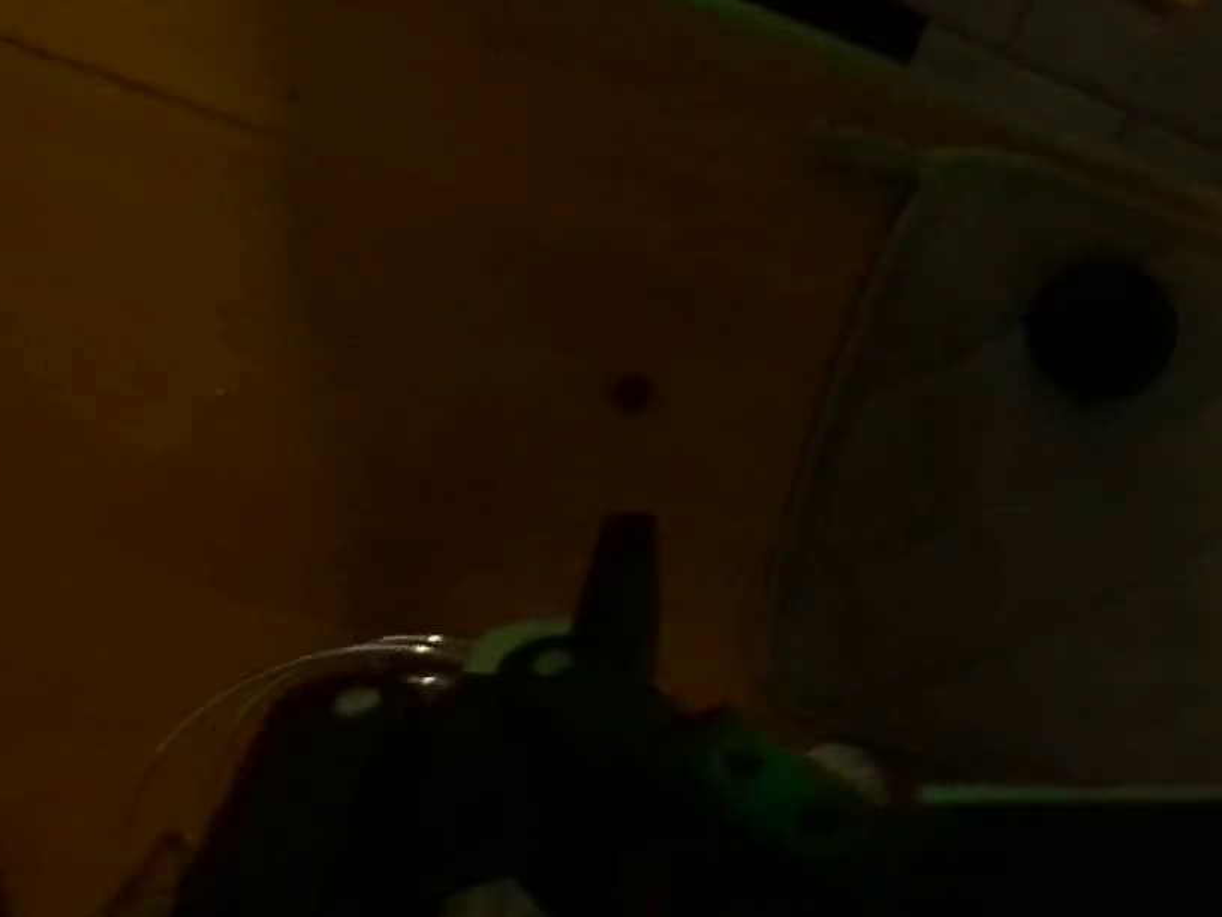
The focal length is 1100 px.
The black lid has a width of 4.8cm.
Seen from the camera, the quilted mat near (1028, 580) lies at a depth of 39.4cm.
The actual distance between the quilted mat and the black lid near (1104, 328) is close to 9.4cm.
